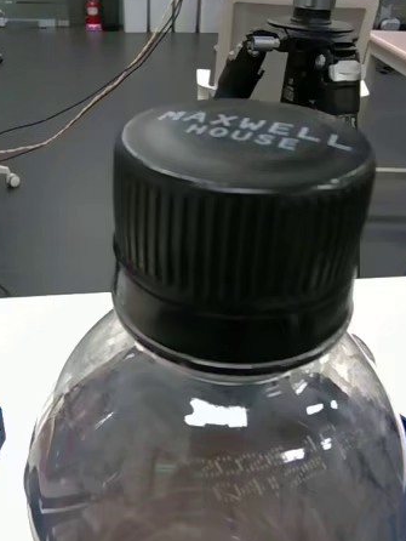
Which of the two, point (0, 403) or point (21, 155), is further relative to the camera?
point (21, 155)

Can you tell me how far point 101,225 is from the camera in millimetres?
2040

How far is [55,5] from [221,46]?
5.129m

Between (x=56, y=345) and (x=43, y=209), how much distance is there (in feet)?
6.466

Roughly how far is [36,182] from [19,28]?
442.3cm

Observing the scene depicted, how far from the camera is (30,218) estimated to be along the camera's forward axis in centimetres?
203.6

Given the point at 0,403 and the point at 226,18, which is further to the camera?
the point at 226,18

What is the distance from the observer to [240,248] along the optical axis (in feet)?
0.212

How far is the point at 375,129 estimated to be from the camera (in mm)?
3285

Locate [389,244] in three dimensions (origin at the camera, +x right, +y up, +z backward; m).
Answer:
(0.794, 0.110, -2.065)

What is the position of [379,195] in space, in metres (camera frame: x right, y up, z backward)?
(0.889, 0.375, -2.442)

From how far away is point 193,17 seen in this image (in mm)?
5630

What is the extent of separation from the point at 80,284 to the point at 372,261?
1157 mm

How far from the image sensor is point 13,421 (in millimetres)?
230

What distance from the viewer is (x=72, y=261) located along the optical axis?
1801 mm

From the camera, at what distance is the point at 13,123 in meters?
3.022

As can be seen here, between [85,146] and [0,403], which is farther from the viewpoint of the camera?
[85,146]
